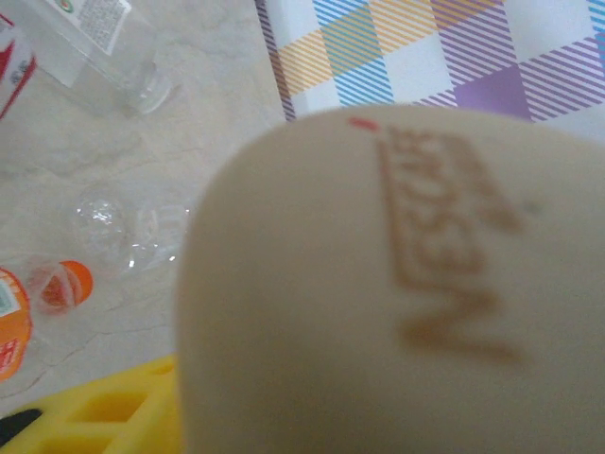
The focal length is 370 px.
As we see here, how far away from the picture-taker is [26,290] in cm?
22.9

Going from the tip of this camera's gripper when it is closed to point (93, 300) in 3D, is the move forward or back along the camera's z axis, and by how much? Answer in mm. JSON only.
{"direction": "forward", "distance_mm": 172}

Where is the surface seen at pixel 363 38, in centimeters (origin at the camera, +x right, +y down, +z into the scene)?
(10.9, -31.2, 60.6)

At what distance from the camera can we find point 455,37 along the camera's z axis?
0.549 meters

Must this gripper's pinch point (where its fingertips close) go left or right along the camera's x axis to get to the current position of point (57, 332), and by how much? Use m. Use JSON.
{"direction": "left", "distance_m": 0.157}

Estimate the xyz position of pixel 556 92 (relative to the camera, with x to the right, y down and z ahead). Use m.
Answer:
(0.358, -0.188, 0.507)

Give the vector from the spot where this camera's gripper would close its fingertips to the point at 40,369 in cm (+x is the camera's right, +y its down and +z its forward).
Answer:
(-16.0, 5.2, 13.4)

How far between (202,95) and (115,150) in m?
0.155

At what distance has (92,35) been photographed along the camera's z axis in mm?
252

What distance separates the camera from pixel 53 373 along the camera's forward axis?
233mm

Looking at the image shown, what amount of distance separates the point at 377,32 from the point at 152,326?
0.551m

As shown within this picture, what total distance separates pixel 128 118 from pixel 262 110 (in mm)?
251

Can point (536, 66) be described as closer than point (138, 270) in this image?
No

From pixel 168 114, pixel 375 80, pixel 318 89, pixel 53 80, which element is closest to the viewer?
pixel 53 80

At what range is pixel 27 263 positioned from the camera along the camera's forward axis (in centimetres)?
23.4

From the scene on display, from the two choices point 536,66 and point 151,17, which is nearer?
point 151,17

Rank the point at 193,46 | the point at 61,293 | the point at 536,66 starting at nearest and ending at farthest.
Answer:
the point at 61,293 → the point at 193,46 → the point at 536,66

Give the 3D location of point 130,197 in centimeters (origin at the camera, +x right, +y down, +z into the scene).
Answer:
(-14.0, -2.6, 31.2)

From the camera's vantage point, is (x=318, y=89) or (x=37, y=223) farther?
(x=318, y=89)

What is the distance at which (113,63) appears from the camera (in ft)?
0.867

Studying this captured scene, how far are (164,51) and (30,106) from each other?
0.565ft

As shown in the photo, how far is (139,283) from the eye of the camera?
11.91 inches

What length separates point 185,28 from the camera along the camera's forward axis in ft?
1.403

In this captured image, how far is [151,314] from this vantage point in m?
0.306

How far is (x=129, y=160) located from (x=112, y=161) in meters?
0.017

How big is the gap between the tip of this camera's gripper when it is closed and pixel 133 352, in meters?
0.237

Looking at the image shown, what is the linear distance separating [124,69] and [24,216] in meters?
0.125
